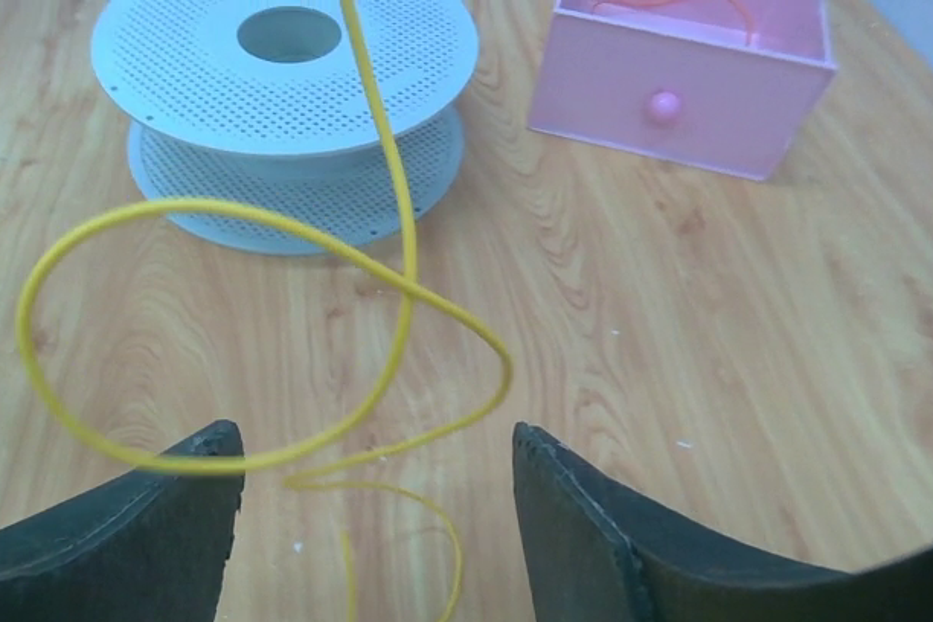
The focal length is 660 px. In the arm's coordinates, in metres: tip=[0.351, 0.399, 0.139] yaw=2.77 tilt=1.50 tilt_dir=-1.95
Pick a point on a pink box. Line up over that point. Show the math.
Pink box: pixel (663, 87)
Spot straight below the gripper: (363, 597)
Error right in the image: about 0.156 m
Error up in the image: about 0.267 m
Image right, in the arm's axes = (cos(yaw), sin(yaw)) = (cos(2.77), sin(2.77)) = (-0.932, 0.363)
Image up, in the arm's axes = (-sin(yaw), cos(yaw)) = (-0.363, -0.932)
Move = error right * image right + error up * image up = 0.156 * (-0.932, 0.363) + 0.267 * (-0.363, -0.932) = (-0.242, -0.192) m
New position = tip + move = (0.351, 0.399) + (-0.242, -0.192) = (0.109, 0.207) m
Length of the move = sqrt((-0.242)^2 + (-0.192)^2) = 0.309 m
Lined up before moving (within 0.02 m)? 0.309 >= 0.02, so no
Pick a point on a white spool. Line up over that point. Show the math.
White spool: pixel (227, 72)
Spot straight below the gripper: (363, 597)
Error right in the image: about -0.078 m
Error up in the image: about 0.228 m
Image right, in the arm's axes = (cos(yaw), sin(yaw)) = (cos(2.77), sin(2.77)) = (-0.932, 0.363)
Image up, in the arm's axes = (-sin(yaw), cos(yaw)) = (-0.363, -0.932)
Move = error right * image right + error up * image up = -0.078 * (-0.932, 0.363) + 0.228 * (-0.363, -0.932) = (-0.010, -0.241) m
New position = tip + move = (0.351, 0.399) + (-0.010, -0.241) = (0.341, 0.158) m
Length of the move = sqrt((-0.010)^2 + (-0.241)^2) = 0.241 m
Lined up before moving (within 0.02 m)? 0.241 >= 0.02, so no
